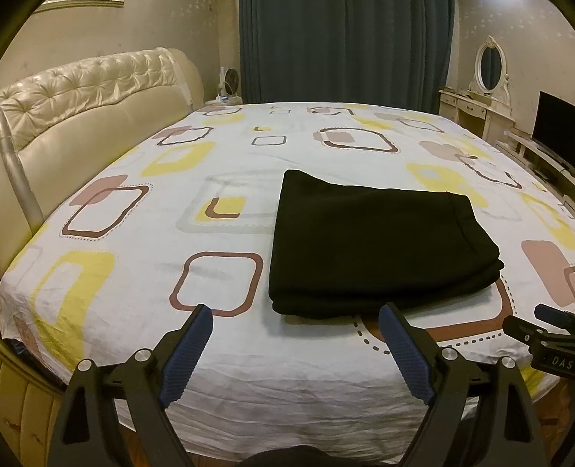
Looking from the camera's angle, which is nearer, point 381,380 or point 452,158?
point 381,380

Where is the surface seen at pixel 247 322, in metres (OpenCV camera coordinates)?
(-0.043, 0.092, 0.228)

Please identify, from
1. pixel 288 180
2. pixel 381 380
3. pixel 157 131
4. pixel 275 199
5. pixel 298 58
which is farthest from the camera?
pixel 298 58

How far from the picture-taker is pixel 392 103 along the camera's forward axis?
2.49 meters

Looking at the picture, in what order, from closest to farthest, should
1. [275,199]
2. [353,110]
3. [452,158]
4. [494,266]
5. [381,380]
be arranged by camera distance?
[381,380] < [494,266] < [275,199] < [452,158] < [353,110]

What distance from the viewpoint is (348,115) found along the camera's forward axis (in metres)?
1.04

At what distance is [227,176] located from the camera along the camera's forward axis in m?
0.52

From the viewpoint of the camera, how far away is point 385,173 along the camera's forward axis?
1.633ft

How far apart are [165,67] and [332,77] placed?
203.8 centimetres

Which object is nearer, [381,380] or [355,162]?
[381,380]

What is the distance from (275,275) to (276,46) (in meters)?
3.07

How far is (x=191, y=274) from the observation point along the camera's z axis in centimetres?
28.5

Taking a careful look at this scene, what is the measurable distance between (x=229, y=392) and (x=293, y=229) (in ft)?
0.62

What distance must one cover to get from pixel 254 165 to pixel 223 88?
2.28 metres

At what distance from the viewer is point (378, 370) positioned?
0.18 metres

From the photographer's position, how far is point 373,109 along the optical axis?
1271 mm

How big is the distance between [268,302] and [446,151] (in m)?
0.82

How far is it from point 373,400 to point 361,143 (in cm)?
68.9

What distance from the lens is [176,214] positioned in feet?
1.32

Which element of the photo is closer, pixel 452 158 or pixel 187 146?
pixel 452 158

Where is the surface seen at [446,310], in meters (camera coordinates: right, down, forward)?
(0.184, 0.088, 0.216)

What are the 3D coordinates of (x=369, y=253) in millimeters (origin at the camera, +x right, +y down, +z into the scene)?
(87, 21, 236)

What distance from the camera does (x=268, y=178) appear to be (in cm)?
48.7
